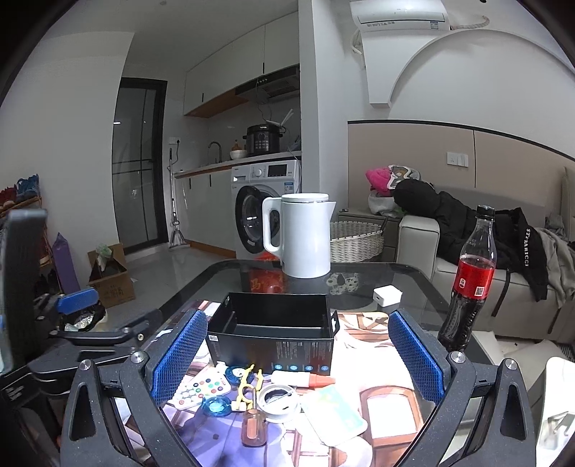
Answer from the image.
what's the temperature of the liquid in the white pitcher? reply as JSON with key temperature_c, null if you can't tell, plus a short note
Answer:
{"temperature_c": null, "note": "can't tell the temperature from a photo"}
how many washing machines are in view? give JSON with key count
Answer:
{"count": 1}
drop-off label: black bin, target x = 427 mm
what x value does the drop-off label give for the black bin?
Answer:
The label gives x = 427 mm.
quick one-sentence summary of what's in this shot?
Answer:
A gripper with blue pads reaches toward a cluttered table holding a black bin, a white pitcher and a dark soda bottle, with a washing machine and a sofa in the background.
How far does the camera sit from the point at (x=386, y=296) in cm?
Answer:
45.3 cm
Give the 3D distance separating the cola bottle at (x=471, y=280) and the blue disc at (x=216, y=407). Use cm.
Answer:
38.1 cm
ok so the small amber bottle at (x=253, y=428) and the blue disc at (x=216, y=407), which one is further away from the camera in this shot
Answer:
the blue disc
